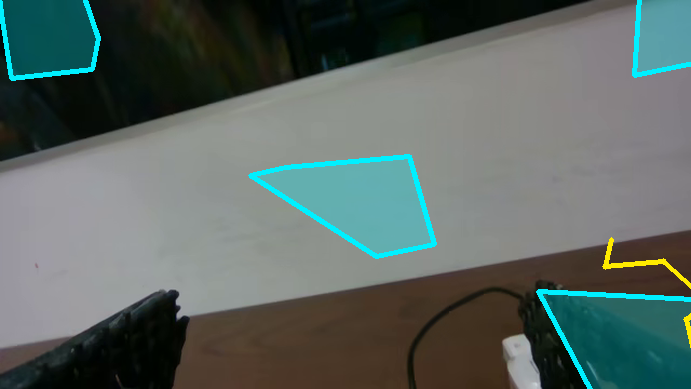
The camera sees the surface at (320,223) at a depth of 61.6 cm.
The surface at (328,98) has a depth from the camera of 55.7 cm.
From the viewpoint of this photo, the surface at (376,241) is 61.9 cm away.
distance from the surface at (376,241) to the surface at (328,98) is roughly 25.6 cm
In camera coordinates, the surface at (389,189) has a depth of 59.1 cm.
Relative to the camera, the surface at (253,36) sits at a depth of 62.1 cm.
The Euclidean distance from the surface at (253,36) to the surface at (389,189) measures 36.3 cm.
